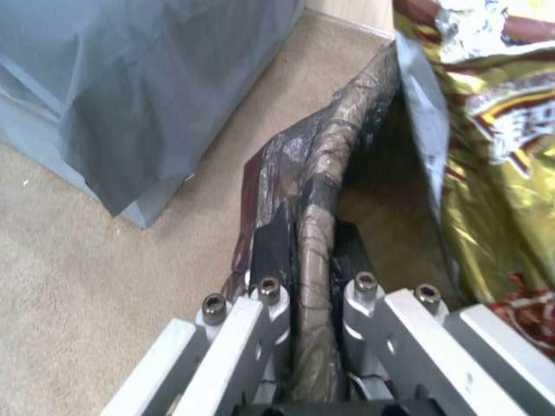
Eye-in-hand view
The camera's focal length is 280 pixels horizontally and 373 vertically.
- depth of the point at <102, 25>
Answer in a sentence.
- Measured from the camera, the point at <102, 25> is 11.0 inches away.
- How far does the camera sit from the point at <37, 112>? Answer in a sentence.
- The point at <37, 112> is at a depth of 14.8 inches.
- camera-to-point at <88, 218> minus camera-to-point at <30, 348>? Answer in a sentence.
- The additional distance from the camera to the point at <88, 218>, beyond the point at <30, 348>, is 4.4 inches.
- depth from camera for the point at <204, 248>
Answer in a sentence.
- Relative to the camera, the point at <204, 248> sits at a depth of 20.1 inches.
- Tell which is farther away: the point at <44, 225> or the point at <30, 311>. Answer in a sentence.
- From the camera's viewpoint, the farther of the point at <44, 225> and the point at <30, 311> is the point at <44, 225>.
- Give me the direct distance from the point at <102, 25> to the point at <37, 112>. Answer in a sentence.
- Taking depth into account, the point at <102, 25> and the point at <37, 112> are 7.1 inches apart.
